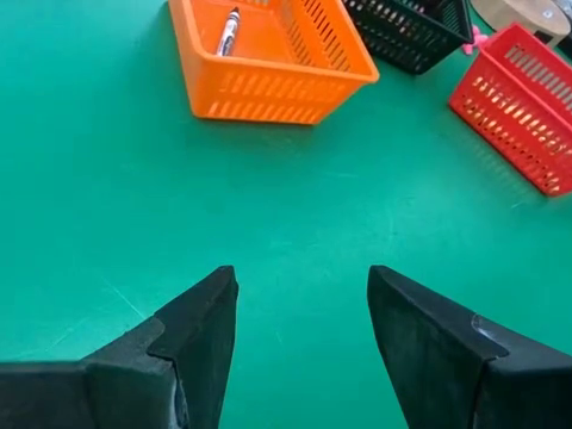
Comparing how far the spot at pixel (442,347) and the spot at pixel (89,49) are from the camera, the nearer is the spot at pixel (442,347).
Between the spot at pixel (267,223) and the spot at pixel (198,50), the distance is ten centimetres.
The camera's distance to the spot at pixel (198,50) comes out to nineteen centimetres.
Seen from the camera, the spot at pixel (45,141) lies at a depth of nineteen centimetres.
